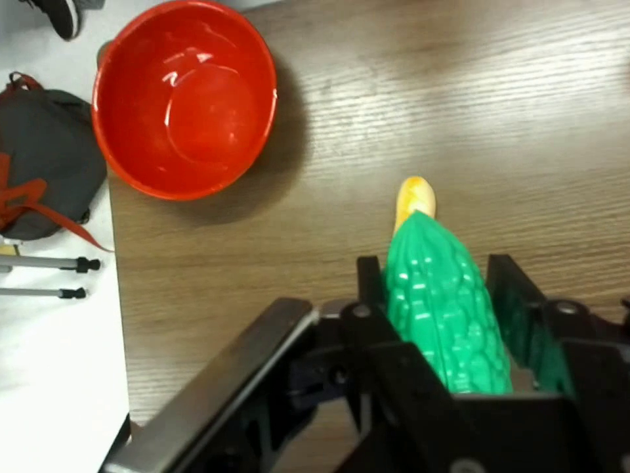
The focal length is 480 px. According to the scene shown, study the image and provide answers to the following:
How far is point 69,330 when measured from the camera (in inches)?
49.50

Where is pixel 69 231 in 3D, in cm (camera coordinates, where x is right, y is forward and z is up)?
(-60.9, 126.0, 1.2)

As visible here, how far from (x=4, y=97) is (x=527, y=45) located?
138.5cm

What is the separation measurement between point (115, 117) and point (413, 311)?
35.4 centimetres

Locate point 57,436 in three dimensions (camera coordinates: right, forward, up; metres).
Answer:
(-0.638, 1.261, -0.499)

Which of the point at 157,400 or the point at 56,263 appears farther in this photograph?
the point at 56,263

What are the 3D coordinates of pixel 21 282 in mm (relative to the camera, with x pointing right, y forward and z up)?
(-744, 1298, -116)

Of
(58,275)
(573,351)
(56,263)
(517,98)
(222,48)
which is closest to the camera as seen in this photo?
(573,351)

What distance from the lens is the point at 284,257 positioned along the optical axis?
0.418 metres

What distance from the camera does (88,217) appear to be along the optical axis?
1.250m

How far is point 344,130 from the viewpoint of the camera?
0.408 m

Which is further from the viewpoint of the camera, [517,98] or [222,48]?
[222,48]

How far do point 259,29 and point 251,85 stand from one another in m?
0.056

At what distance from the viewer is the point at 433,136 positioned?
1.272ft

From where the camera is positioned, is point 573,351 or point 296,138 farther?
point 296,138

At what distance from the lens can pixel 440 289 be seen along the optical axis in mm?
148

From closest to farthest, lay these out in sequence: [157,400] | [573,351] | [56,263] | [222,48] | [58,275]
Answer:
1. [573,351]
2. [222,48]
3. [157,400]
4. [56,263]
5. [58,275]

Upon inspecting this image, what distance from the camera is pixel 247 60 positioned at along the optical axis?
406mm

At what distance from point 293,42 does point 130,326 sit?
295 millimetres

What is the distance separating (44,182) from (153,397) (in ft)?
3.099

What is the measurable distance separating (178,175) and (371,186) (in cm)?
16.4

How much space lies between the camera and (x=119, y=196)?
1.524 feet

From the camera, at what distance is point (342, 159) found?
0.407 m
